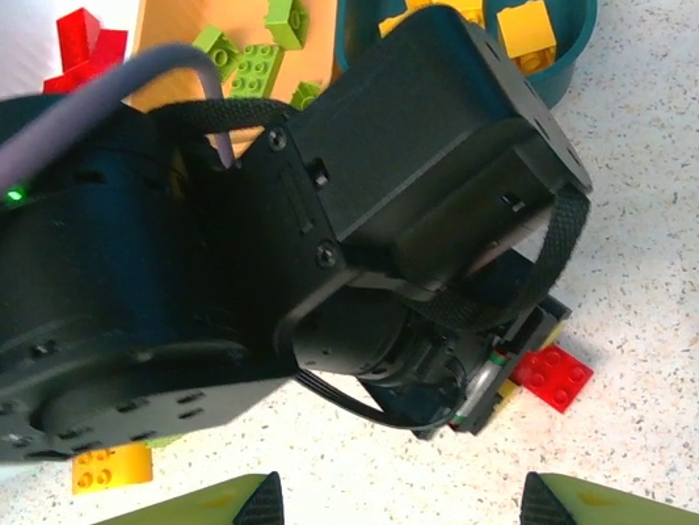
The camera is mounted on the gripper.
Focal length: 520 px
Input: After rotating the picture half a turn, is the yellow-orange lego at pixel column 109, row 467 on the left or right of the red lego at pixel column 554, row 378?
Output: right
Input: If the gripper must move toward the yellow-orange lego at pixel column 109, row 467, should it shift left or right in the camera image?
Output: left
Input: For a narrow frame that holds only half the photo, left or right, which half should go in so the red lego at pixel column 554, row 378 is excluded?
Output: left
